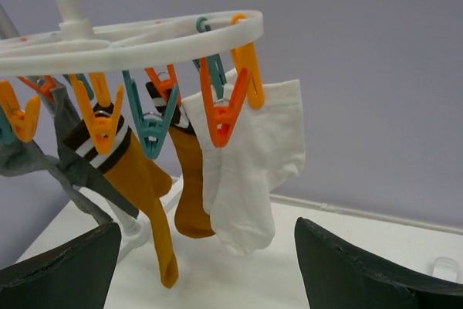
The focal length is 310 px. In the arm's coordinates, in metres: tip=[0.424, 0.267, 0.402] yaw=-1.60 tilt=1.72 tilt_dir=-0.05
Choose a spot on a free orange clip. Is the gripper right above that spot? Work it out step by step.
Free orange clip: at (23, 121)
Spot straight below the gripper: below the picture
Error right in the picture ≈ -0.163 m
Error up in the picture ≈ 0.135 m
Picture right, in the arm's axes = (cos(yaw), sin(yaw)) = (cos(-1.60), sin(-1.60)) = (-0.029, -1.000)
Picture up, in the arm's axes = (-sin(yaw), cos(yaw)) = (1.000, -0.029)
Move = error right × picture right + error up × picture up = -0.163 × (-0.029, -1.000) + 0.135 × (1.000, -0.029) = (0.140, 0.159) m
Target = tip + move = (0.424, 0.267) + (0.140, 0.159) = (0.564, 0.426) m
Distance to move = √(0.140² + 0.159²) = 0.212 m
Lined up (within 0.02 m)? 0.212 ≥ 0.02, so no
